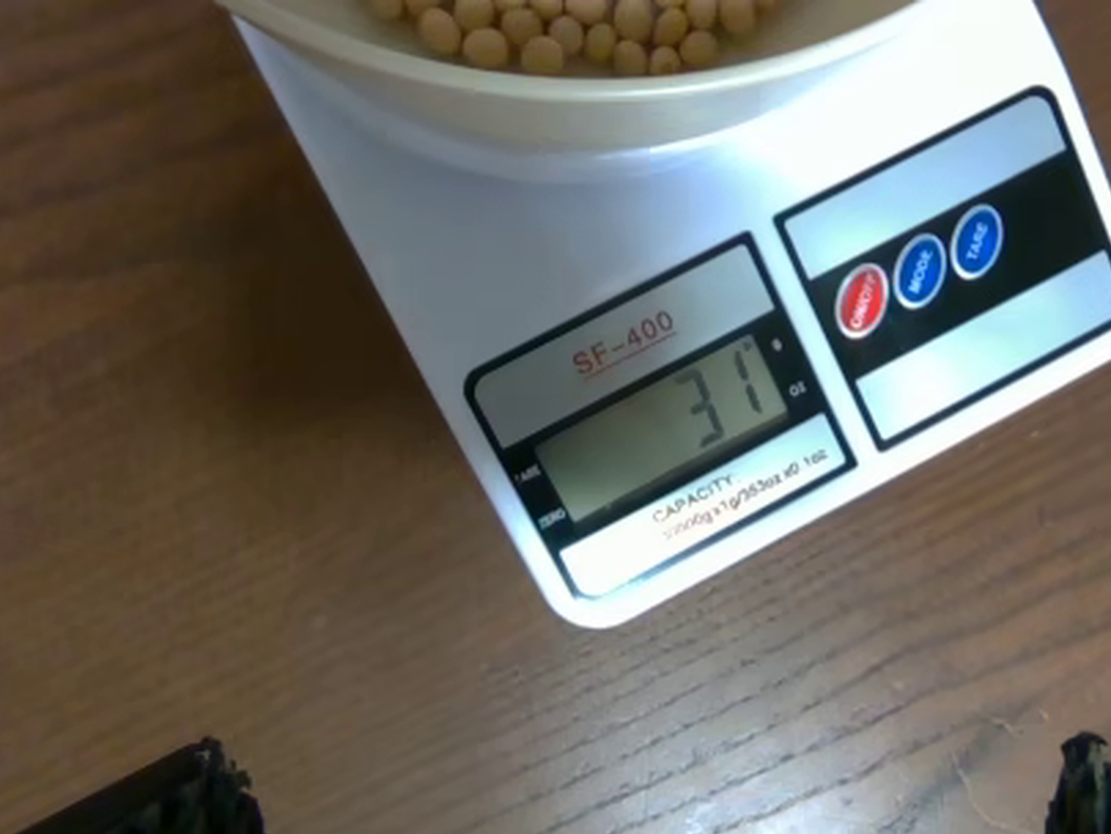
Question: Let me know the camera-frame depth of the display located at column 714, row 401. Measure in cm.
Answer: It's 19.1 centimeters away.

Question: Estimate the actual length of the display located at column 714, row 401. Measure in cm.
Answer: Probably 5.2 centimeters.

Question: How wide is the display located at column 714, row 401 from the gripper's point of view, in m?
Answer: Just about 0.019 meters.

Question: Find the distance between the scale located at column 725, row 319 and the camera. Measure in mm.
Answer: I'd say 189 millimeters.

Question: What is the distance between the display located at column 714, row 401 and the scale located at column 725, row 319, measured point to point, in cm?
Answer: Around 1.8 centimeters, point to point.

